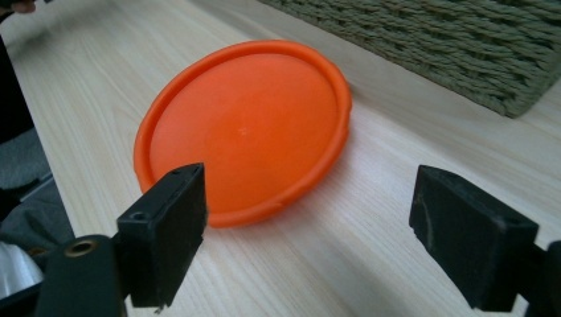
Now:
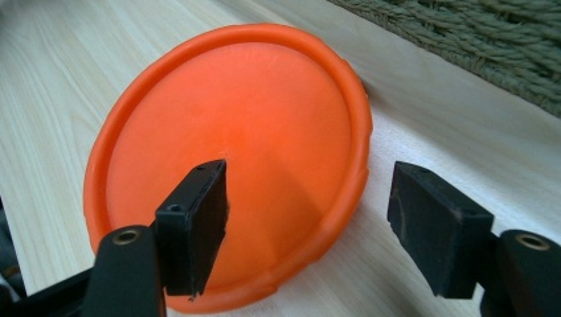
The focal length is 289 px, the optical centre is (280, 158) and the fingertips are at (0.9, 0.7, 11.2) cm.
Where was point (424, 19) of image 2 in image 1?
[388, 39]
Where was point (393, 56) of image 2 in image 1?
[368, 66]
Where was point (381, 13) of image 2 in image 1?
[360, 36]
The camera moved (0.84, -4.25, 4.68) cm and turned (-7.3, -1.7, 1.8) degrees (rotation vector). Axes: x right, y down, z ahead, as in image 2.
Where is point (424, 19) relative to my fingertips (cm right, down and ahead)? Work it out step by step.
Same point in image 1: (388, 39)
Lens distortion: small
Corrected for the turn = (388, 39) rotated by (7.3, 1.7, -1.8) degrees = (401, -12)
Shift in y = -12 - 19 = -31 px
Pixels from centre = -12 - 158 = -170 px
Depth = (focal length · move down - pixels from centre · move ahead) / shift = (289 · (-4.25) - (-170) · 4.68) / (-31) = (-1228.25 - (-795.6)) / (-31) = -432.65 / (-31) = 14.0 cm
Right of the camera = (x - centre x) · depth / focal length = (424 - 280) · 14.0 / 289 = 7.0 cm
Down from the camera = (y - centre y) · depth / focal length = (19 - 158) · 14.0 / 289 = -6.7 cm
Offset = (right, down, depth) - fingertips = (7.0, -6.7, 14.0) - (0.9, 0.7, 11.2) = (6.1, -7.4, 2.8) cm
Is that point where the fingertips would close? no
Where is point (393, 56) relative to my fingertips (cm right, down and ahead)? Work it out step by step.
Same point in image 1: (368, 66)
Lens distortion: small
Corrected for the turn = (368, 66) rotated by (7.3, 1.7, -1.8) degrees = (379, 19)
Shift in y = 19 - 56 = -37 px
Pixels from centre = 19 - 158 = -139 px
Depth = (focal length · move down - pixels from centre · move ahead) / shift = (289 · (-4.25) - (-139) · 4.68) / (-37) = (-1228.25 - (-650.52)) / (-37) = -577.73 / (-37) = 15.6 cm
Right of the camera = (x - centre x) · depth / focal length = (393 - 280) · 15.6 / 289 = 6.1 cm
Down from the camera = (y - centre y) · depth / focal length = (56 - 158) · 15.6 / 289 = -5.5 cm
Offset = (right, down, depth) - fingertips = (6.1, -5.5, 15.6) - (0.9, 0.7, 11.2) = (5.2, -6.2, 4.4) cm
Is that point where the fingertips would close? no
